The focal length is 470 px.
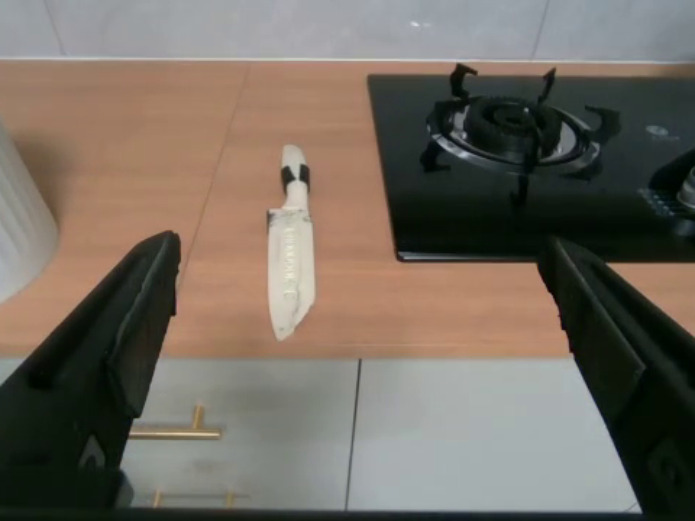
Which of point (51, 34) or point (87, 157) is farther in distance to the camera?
point (51, 34)

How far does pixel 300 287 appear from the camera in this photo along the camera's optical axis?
0.36 m

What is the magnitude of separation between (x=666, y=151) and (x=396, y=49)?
0.41m

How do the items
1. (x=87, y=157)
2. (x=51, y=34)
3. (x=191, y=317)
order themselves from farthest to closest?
(x=51, y=34)
(x=87, y=157)
(x=191, y=317)

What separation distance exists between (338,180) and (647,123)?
0.40 m

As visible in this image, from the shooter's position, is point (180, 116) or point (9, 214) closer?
point (9, 214)

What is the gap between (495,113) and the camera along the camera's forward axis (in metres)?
0.56

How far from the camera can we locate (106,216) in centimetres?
43.4

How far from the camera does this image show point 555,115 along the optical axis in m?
0.57

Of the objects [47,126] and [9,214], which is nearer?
[9,214]

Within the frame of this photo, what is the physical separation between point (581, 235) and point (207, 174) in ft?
1.19

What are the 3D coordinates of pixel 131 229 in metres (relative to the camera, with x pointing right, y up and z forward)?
(-0.195, 0.028, 0.419)

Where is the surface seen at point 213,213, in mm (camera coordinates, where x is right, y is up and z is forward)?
(-124, 44, 434)

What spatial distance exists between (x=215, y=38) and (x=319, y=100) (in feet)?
0.84

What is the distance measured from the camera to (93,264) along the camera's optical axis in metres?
0.39

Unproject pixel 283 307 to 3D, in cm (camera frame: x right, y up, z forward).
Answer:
(-4.7, -3.4, 34.5)

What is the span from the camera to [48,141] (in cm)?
53.6

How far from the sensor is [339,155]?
1.659 feet

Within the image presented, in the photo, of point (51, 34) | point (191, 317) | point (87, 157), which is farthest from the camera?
point (51, 34)

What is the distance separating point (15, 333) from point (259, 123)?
0.34 metres

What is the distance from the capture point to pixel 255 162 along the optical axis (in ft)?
1.63

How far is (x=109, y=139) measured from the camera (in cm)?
53.6

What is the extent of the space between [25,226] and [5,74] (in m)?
0.45
